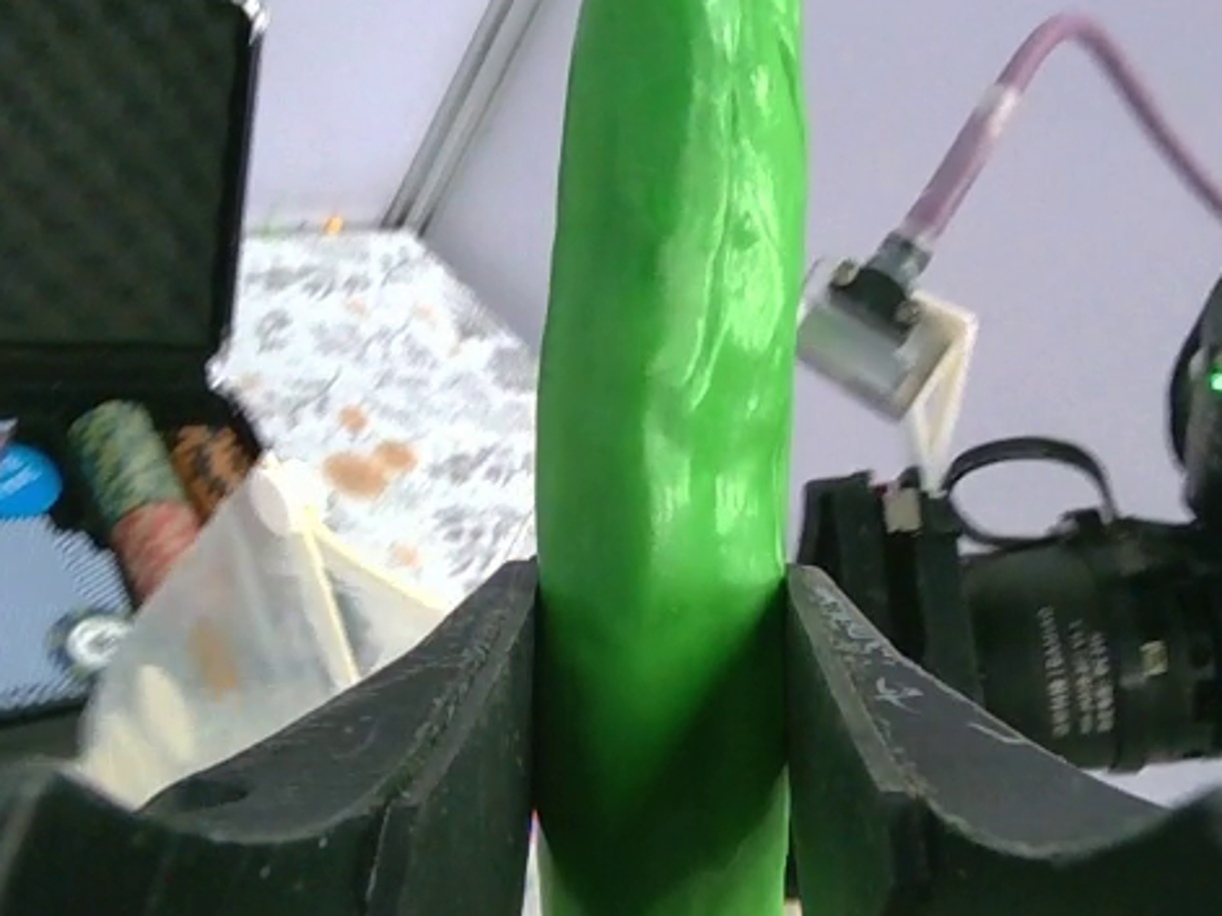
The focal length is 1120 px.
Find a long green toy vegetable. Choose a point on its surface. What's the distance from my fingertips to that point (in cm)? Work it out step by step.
Where the fingertips would meet: at (661, 591), depth ≈ 14.9 cm
Long green toy vegetable: at (683, 185), depth ≈ 11.9 cm
Forward = object depth − fingertip depth = 11.9 − 14.9 = -3.0 cm
Right of the fingertips ≈ 0.3 cm
Down from the fingertips ≈ -4.7 cm
Total distance = √(forward² + right² + down²) = √((-3.0)² + 0.3² + (-4.7)²) = 5.6 cm
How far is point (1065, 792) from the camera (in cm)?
7.4
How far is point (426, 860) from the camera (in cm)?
7.6
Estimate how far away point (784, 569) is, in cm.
13.2
